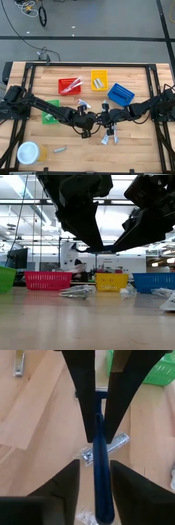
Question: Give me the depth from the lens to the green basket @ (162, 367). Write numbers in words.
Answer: twenty-nine centimetres

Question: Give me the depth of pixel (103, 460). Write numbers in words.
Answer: nine centimetres

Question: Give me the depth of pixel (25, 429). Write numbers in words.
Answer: twenty-two centimetres

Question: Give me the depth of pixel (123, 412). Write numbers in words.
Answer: eleven centimetres

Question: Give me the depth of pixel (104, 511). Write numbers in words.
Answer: eight centimetres

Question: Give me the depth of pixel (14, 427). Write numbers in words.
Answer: twenty-two centimetres

